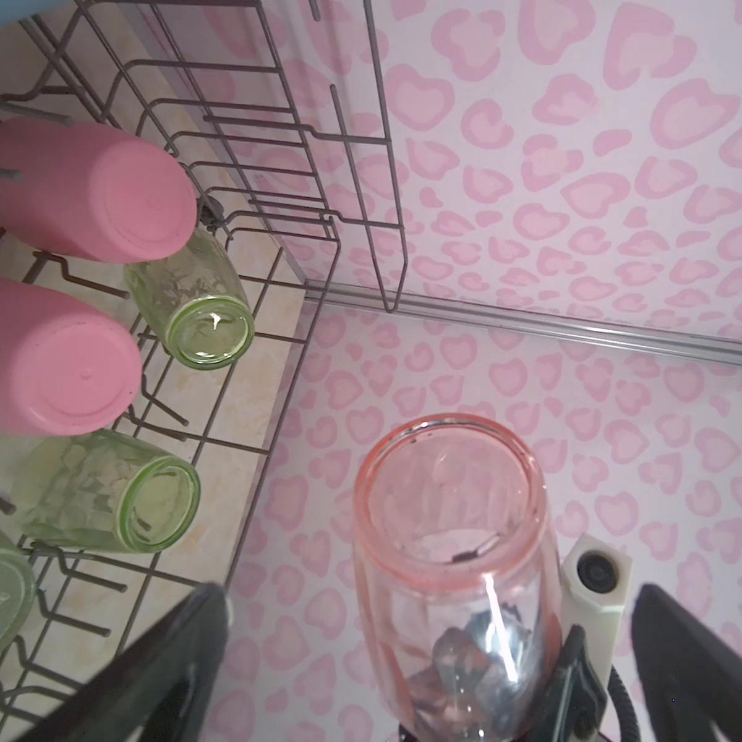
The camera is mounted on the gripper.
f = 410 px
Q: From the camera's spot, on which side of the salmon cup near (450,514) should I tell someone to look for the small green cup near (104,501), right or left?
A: left
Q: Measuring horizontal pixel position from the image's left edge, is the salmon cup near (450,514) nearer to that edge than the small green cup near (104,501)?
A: no
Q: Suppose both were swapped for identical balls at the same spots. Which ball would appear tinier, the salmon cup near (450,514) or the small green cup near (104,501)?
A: the small green cup
